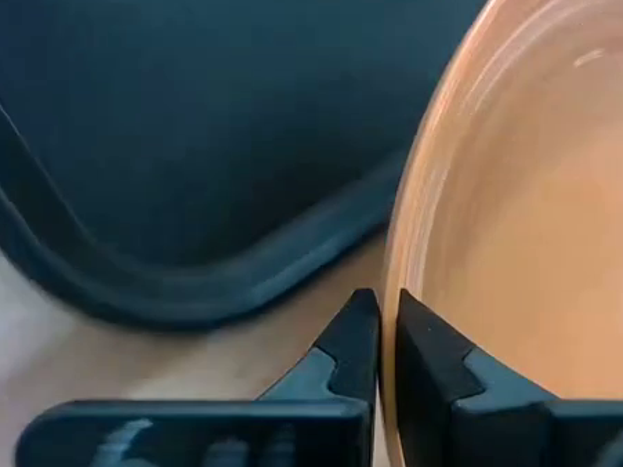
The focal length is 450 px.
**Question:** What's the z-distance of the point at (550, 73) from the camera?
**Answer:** Around 0.124 m

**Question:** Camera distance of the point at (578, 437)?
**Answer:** Around 0.035 m

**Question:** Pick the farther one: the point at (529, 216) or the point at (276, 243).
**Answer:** The point at (276, 243)

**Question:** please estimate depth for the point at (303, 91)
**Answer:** Around 0.202 m

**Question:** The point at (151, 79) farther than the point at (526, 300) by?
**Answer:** Around 0.050 m

